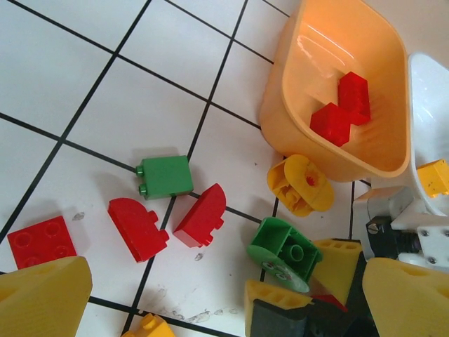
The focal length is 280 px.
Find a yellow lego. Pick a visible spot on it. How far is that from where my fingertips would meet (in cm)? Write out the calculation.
Where the fingertips would meet: pixel (227, 271), depth ≈ 9.4 cm
Yellow lego: pixel (432, 173), depth ≈ 36.5 cm
Forward = object depth - fingertip depth = 36.5 - 9.4 = 27.1 cm
Right of the fingertips ≈ 27.7 cm
Down from the fingertips ≈ -2.9 cm
Total distance = sqrt(forward^2 + right^2 + down^2) = sqrt(27.1^2 + 27.7^2 + (-2.9)^2) = 38.9 cm
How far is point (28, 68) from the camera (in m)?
0.225
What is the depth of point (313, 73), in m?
0.367
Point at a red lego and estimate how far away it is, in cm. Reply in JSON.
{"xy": [43, 242], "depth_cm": 17.6}
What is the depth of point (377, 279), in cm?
8.7
